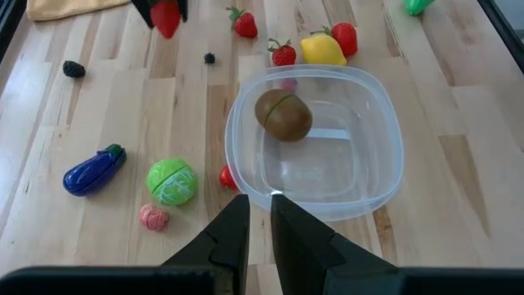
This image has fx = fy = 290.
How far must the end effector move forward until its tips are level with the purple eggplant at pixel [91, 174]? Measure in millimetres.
Around 191 mm forward.

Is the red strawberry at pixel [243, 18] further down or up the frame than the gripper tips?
In the frame, the red strawberry at pixel [243, 18] appears further up.

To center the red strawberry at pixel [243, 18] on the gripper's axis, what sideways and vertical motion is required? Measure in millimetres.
To line the gripper up with the red strawberry at pixel [243, 18] in its own frame, it should move 5 mm left and 102 mm up.

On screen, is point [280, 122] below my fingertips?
No.

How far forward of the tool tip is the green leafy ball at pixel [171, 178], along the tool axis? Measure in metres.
0.171 m along the approach axis.

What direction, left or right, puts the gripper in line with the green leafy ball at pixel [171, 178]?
Hmm, left.

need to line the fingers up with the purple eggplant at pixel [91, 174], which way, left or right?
Left for the purple eggplant at pixel [91, 174].

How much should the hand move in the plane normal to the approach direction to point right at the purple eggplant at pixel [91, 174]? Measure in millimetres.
Aligning the claw with the purple eggplant at pixel [91, 174] in the end effector's frame takes 171 mm left and 68 mm down.

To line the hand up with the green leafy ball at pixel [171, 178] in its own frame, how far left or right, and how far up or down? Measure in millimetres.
Move the gripper 78 mm left and 63 mm down.

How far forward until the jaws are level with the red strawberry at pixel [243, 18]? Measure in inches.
I'd say 14.0 in.

